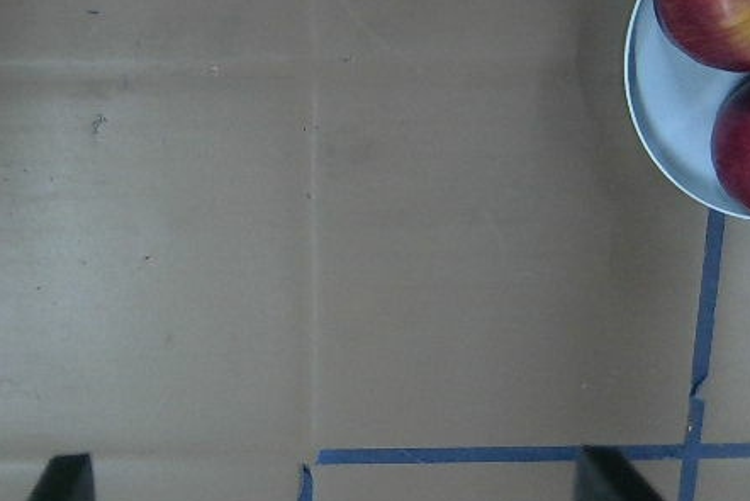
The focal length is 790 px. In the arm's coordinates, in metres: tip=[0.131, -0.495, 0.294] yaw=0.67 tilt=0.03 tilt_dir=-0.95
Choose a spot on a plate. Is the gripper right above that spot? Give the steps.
Plate: pixel (667, 101)
Going straight down, the gripper lands at: (297, 217)
Gap right in the image ≈ 0.204 m
Gap up in the image ≈ 0.061 m
Image right, in the arm's axes = (cos(yaw), sin(yaw)) = (cos(0.67), sin(0.67)) = (0.784, 0.621)
Image up, in the arm's axes = (-sin(yaw), cos(yaw)) = (-0.621, 0.784)
Move = gap right × image right + gap up × image up = 0.204 × (0.784, 0.621) + 0.061 × (-0.621, 0.784) = (0.122, 0.175) m
Target = tip + move = (0.131, -0.495) + (0.122, 0.175) = (0.253, -0.320) m
Distance to move = √(0.122² + 0.175²) = 0.213 m
Lined up (within 0.02 m)? 0.213 ≥ 0.02, so no
